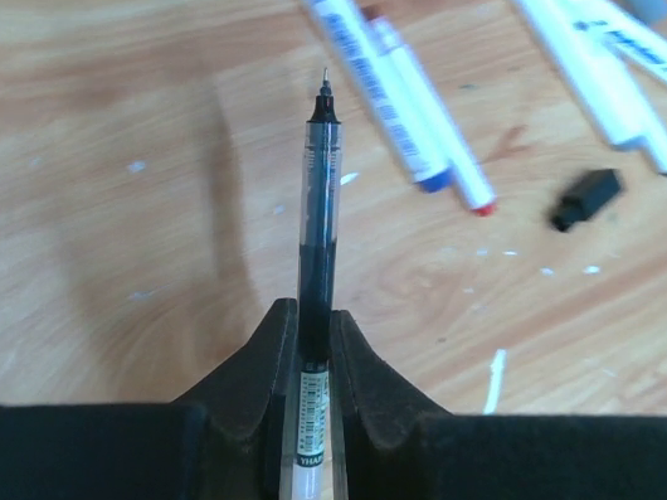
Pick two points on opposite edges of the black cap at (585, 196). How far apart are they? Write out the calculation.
Actual size: about 3.6 cm
Endpoints: (551, 225), (616, 171)
Apparent size = sqrt((616 - 551)^2 + (225 - 171)^2) = 85 px
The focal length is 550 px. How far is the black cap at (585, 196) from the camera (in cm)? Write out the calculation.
Depth = focal length * actual size / apparent size = 550 * 3.6 / 85 = 23.3 cm
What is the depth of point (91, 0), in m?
0.160
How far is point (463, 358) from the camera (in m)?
0.215
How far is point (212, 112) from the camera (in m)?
0.175
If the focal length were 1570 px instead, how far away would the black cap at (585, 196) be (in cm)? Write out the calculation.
Depth = focal length * actual size / apparent size = 1570 * 3.6 / 85 = 66.5 cm
